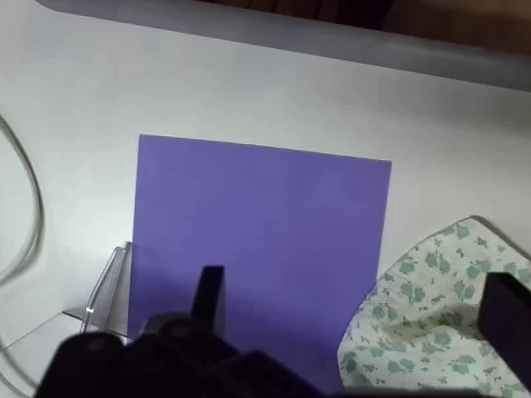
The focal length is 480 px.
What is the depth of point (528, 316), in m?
0.132
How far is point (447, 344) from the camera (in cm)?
42.5
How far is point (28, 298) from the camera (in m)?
0.522
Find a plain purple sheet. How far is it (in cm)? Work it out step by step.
Location: (256, 217)
Edge pixels: (132, 249), (375, 278)
Size in pixels = sqrt((375 - 132)^2 + (278 - 249)^2) = 245 px
Physical size ≈ 25.4 cm
Distance = focal length * physical size / size in pixels = 480 * 25.4 / 245 = 49.8 cm
